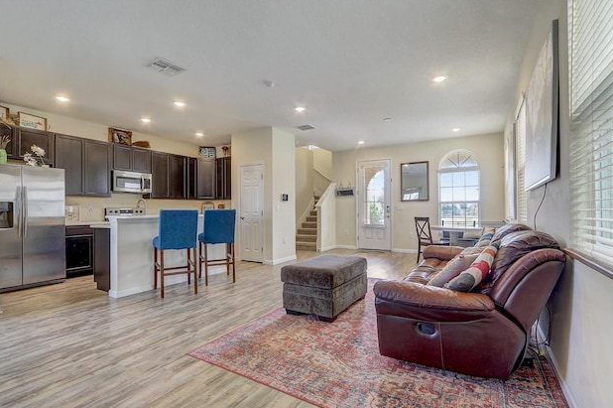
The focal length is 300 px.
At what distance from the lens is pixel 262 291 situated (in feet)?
13.0

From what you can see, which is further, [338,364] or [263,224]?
[263,224]

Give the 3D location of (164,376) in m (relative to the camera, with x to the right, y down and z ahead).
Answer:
(-0.93, 1.13, 1.97)

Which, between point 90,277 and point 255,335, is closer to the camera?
point 255,335

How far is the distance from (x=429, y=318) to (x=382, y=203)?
599 cm

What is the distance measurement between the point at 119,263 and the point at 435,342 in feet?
11.9

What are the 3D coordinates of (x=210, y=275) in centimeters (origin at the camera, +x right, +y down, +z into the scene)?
(-152, 113, 479)

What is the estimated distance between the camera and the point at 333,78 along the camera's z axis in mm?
3717

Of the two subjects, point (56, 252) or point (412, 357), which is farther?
point (56, 252)

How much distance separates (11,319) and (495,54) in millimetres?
5624

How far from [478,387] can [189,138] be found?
6718 millimetres

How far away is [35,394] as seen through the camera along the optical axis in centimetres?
180

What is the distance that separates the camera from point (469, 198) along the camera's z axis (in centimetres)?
671

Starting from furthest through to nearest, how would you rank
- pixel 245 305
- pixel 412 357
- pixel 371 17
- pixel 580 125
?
pixel 245 305 → pixel 371 17 → pixel 412 357 → pixel 580 125

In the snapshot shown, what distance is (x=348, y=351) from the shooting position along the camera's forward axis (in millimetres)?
2277

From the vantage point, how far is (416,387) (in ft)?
5.96

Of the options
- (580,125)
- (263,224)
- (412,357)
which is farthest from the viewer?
(263,224)

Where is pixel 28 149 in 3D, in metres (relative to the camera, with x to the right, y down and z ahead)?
(-4.20, -0.82, 4.59)

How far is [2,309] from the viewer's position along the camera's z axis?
11.0ft

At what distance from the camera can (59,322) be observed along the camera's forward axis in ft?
9.62

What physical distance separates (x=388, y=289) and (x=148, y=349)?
1888 mm

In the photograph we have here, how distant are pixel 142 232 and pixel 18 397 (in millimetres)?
2378

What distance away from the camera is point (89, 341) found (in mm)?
2485
